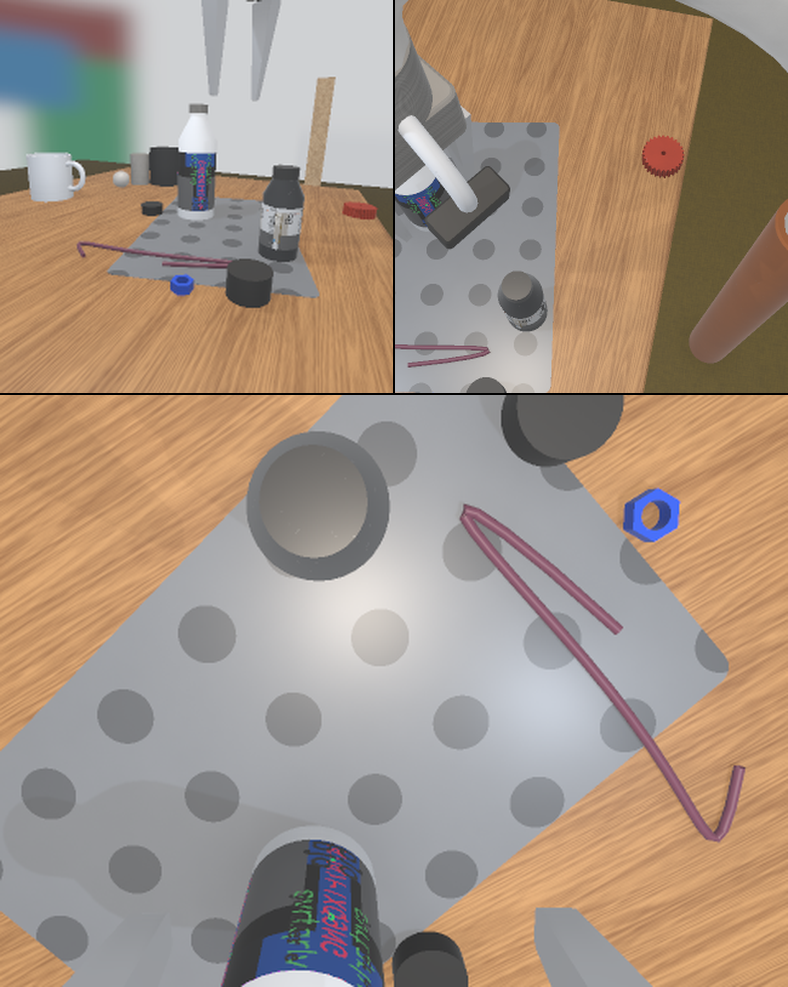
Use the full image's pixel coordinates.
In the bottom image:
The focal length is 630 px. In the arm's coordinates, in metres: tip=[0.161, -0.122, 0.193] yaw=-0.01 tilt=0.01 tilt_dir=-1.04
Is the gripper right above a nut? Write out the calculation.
Nut: pixel (664, 519)
Going straight down, the gripper lands at: (347, 692)
Gap right in the picture ≈ 0.139 m
Gap up in the picture ≈ 0.077 m
Picture right, in the arm's axes = (cos(yaw), sin(yaw)) = (cos(-0.01), sin(-0.01)) = (1.000, -0.010)
Picture up, in the arm's axes = (-sin(yaw), cos(yaw)) = (0.010, 1.000)
Move = gap right · picture right + gap up · picture up = 0.139 · (1.000, -0.010) + 0.077 · (0.010, 1.000) = (0.140, 0.076) m
Target = tip + move = (0.161, -0.122) + (0.140, 0.076) = (0.301, -0.046) m
Distance to move = √(0.140² + 0.076²) = 0.159 m
Lined up (within 0.02 m)? 0.159 ≥ 0.02, so no
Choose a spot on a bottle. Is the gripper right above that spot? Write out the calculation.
Bottle: pixel (317, 506)
Going straight down, the gripper lands at: (347, 692)
Gap right in the picture ≈ -0.008 m
Gap up in the picture ≈ 0.079 m
Picture right, in the arm's axes = (cos(yaw), sin(yaw)) = (cos(-0.01), sin(-0.01)) = (1.000, -0.010)
Picture up, in the arm's axes = (-sin(yaw), cos(yaw)) = (0.010, 1.000)
Move = gap right · picture right + gap up · picture up = -0.008 · (1.000, -0.010) + 0.079 · (0.010, 1.000) = (-0.007, 0.079) m
Target = tip + move = (0.161, -0.122) + (-0.007, 0.079) = (0.154, -0.043) m
Distance to move = √((-0.007)² + 0.079²) = 0.079 m
Lined up (within 0.02 m)? 0.079 ≥ 0.02, so no
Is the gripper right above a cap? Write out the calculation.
Cap: pixel (429, 963)
Going straight down, the gripper lands at: (347, 692)
Gap right in the picture ≈ 0.039 m
Gap up in the picture ≈ -0.135 m
Picture right, in the arm's axes = (cos(yaw), sin(yaw)) = (cos(-0.01), sin(-0.01)) = (1.000, -0.010)
Picture up, in the arm's axes = (-sin(yaw), cos(yaw)) = (0.010, 1.000)
Move = gap right · picture right + gap up · picture up = 0.039 · (1.000, -0.010) + (-0.135) · (0.010, 1.000) = (0.038, -0.135) m
Target = tip + move = (0.161, -0.122) + (0.038, -0.135) = (0.199, -0.257) m
Distance to move = √(0.038² + (-0.135)²) = 0.140 m
Lined up (within 0.02 m)? 0.140 ≥ 0.02, so no
